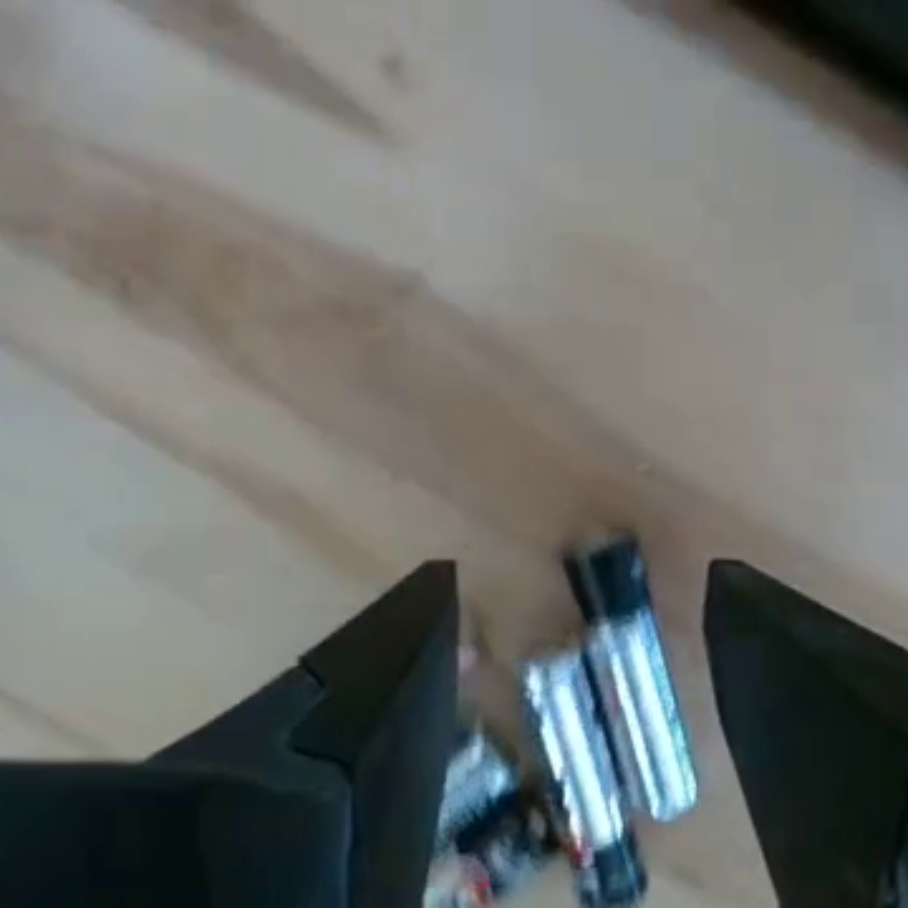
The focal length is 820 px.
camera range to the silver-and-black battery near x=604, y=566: 14.7cm.
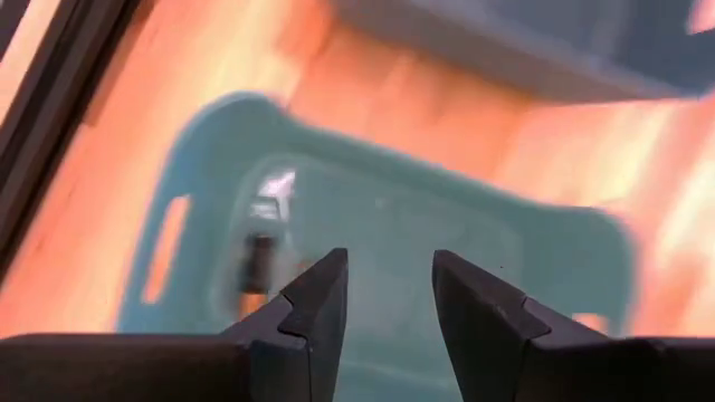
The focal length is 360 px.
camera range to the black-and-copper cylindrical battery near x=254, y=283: 20.4cm.
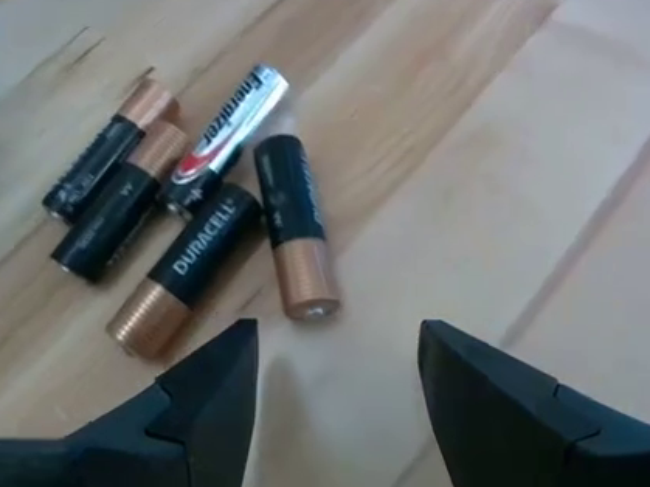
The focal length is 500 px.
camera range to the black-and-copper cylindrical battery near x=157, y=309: 12.0cm.
